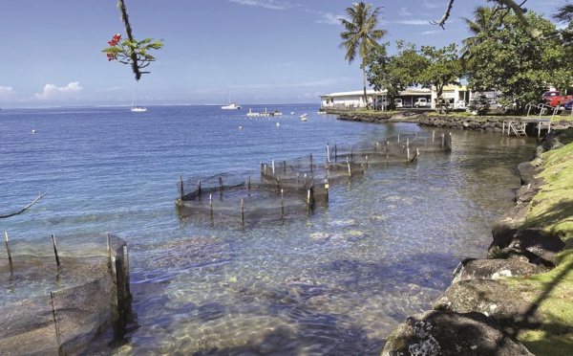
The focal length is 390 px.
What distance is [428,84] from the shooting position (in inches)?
2778

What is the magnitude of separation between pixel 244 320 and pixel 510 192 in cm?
1876

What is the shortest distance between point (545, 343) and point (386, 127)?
222 ft

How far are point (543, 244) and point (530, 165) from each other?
16.2 meters

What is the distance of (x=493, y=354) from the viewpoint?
4598mm

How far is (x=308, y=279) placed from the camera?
1277 cm

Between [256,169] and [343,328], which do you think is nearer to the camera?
[343,328]

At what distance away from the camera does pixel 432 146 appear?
128ft

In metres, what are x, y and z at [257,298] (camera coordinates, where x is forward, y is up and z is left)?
(11.62, -3.53, 0.86)

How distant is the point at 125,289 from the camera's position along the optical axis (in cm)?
1131

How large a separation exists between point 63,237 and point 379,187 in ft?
60.4

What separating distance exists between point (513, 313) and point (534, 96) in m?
51.1

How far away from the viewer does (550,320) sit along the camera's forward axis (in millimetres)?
6316

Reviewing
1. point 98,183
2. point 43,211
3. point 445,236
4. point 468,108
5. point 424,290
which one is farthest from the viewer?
point 468,108

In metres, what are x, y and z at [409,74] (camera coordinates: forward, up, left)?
(72.75, 19.11, -22.64)

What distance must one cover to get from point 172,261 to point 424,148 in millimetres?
30530

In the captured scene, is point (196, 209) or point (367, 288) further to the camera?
point (196, 209)

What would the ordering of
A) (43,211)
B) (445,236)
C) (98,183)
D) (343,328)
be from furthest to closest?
1. (98,183)
2. (43,211)
3. (445,236)
4. (343,328)

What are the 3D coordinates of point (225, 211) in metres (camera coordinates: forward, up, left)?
(19.38, -1.62, 2.98)

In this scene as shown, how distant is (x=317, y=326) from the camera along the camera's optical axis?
9.90 m

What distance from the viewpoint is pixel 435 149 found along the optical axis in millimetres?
39125

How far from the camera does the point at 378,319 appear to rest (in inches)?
398

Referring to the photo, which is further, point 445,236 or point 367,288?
point 445,236
